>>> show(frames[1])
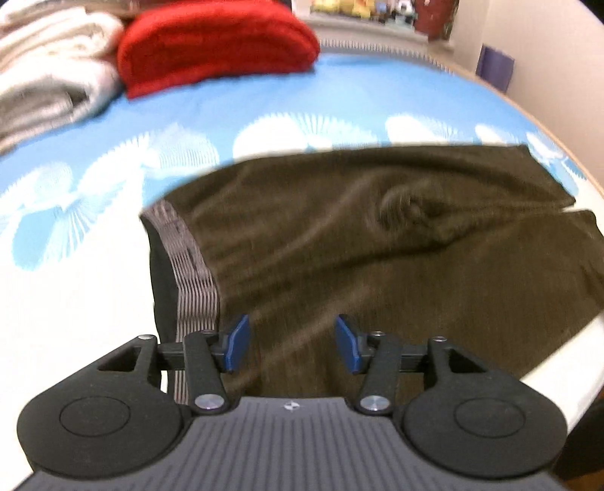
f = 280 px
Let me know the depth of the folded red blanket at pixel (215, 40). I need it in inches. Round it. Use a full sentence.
The camera sees the folded red blanket at pixel (215, 40) at a depth of 22 in.
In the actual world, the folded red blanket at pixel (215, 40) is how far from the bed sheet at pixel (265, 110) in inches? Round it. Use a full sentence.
distance from the folded red blanket at pixel (215, 40) to the bed sheet at pixel (265, 110) is roughly 11 in
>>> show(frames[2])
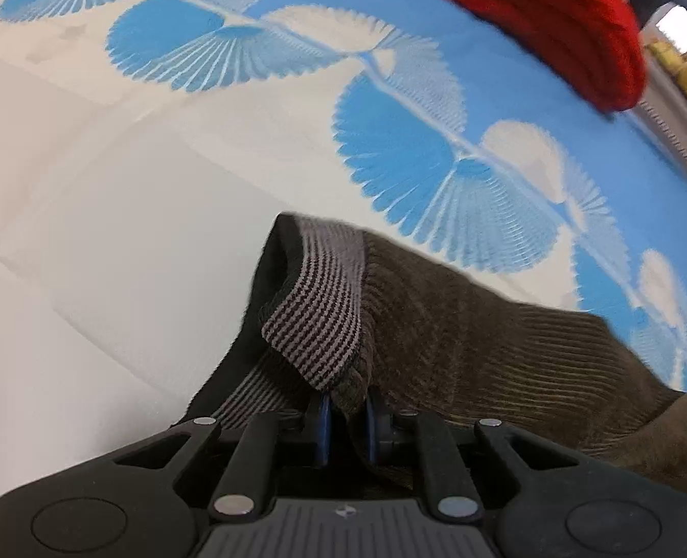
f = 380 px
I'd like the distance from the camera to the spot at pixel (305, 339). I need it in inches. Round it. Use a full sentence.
The scene depth at the spot at pixel (305, 339) is 5 in.
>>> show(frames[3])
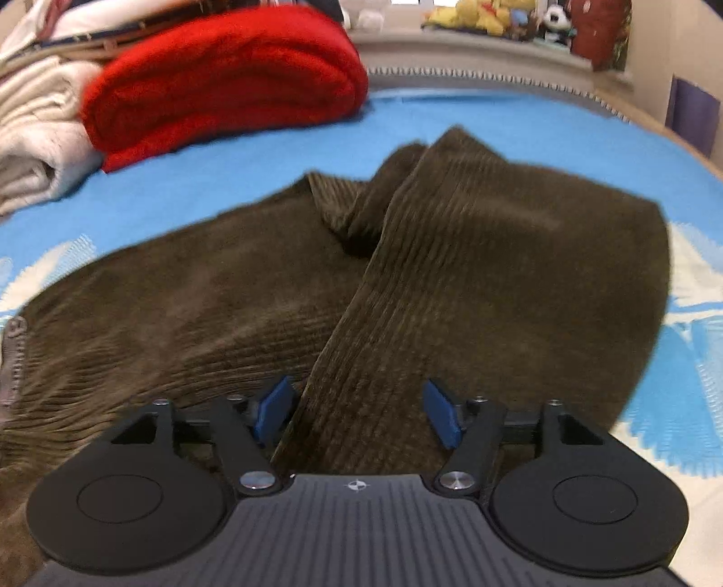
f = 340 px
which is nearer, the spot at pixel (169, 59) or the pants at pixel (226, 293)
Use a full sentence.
Out of the spot at pixel (169, 59) and the pants at pixel (226, 293), closest to the camera is the pants at pixel (226, 293).
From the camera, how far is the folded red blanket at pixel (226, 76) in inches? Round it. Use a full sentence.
The scene depth at the folded red blanket at pixel (226, 76) is 18 in.
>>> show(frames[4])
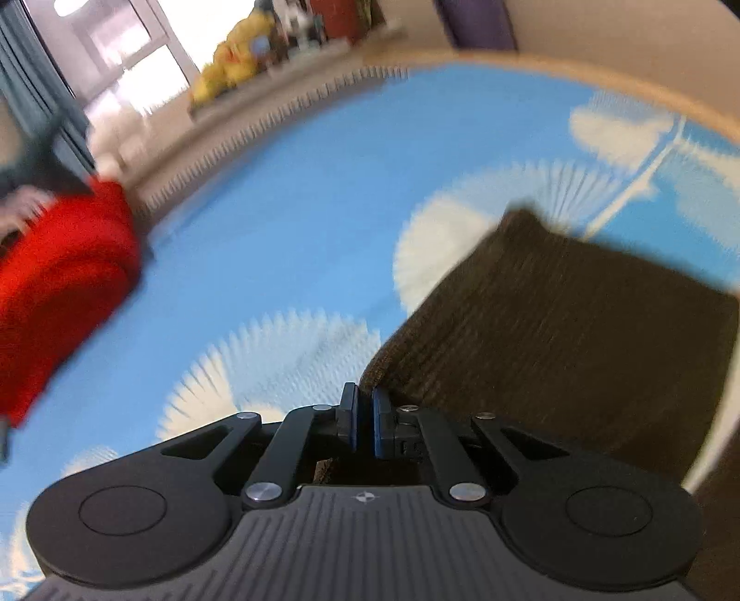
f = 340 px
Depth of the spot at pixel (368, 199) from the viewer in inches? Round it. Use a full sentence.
From the lens, the spot at pixel (368, 199) is about 16 in away.
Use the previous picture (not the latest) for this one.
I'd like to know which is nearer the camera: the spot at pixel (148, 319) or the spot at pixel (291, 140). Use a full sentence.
Comparing the spot at pixel (148, 319) and the spot at pixel (291, 140), the smaller distance from the camera belongs to the spot at pixel (148, 319).
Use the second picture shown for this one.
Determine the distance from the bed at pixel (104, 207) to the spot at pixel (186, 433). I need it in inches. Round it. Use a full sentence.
The 3D distance between the bed at pixel (104, 207) and the spot at pixel (186, 433) comes to 8 in.
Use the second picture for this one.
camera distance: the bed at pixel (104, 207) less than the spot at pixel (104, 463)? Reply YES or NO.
NO
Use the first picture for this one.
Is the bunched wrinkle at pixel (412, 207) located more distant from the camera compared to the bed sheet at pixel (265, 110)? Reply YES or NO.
NO
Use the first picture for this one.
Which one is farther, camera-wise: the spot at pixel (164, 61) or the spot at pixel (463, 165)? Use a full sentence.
Between the spot at pixel (164, 61) and the spot at pixel (463, 165), the object deeper in the scene is the spot at pixel (164, 61).
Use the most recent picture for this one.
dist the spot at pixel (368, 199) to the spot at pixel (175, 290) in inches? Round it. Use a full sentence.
The vector from the spot at pixel (368, 199) to the spot at pixel (175, 290) has a length of 13 in.
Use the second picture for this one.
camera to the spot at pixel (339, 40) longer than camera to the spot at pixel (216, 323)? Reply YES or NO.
YES
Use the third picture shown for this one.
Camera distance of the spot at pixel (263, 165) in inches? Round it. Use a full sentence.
The range from the camera to the spot at pixel (263, 165) is 16 in.
